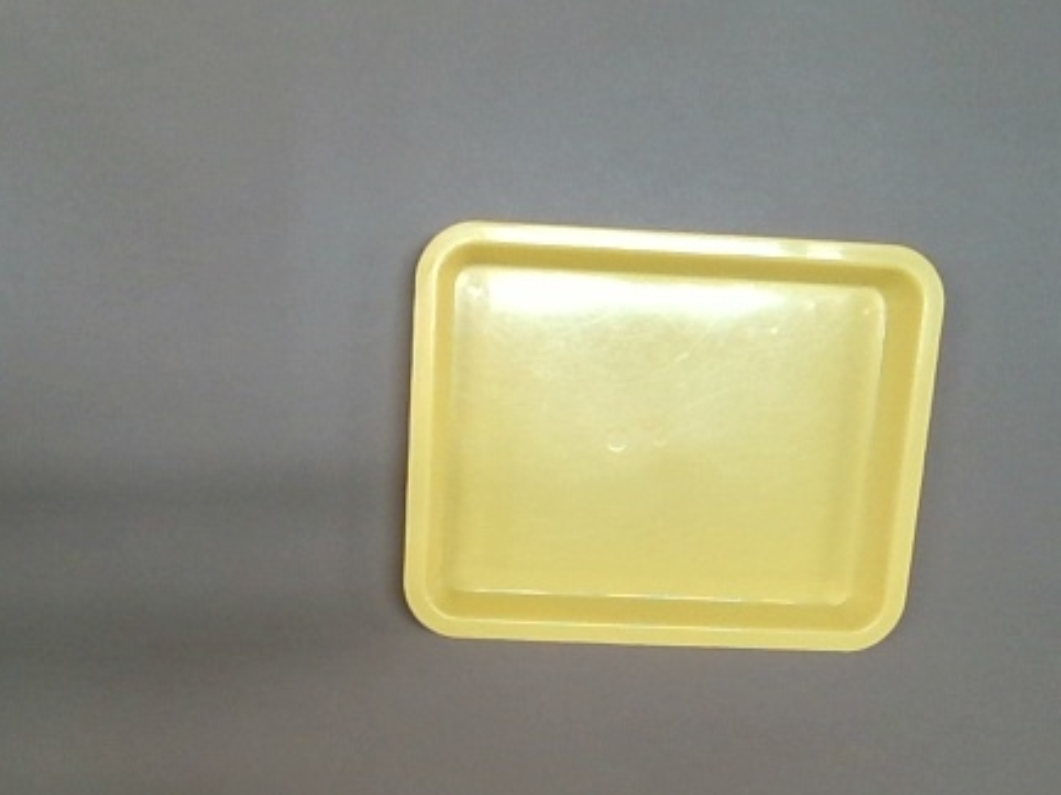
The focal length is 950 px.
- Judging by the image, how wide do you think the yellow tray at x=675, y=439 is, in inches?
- About 13.0 inches.
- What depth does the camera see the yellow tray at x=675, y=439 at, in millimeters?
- The camera is 627 millimeters from the yellow tray at x=675, y=439.
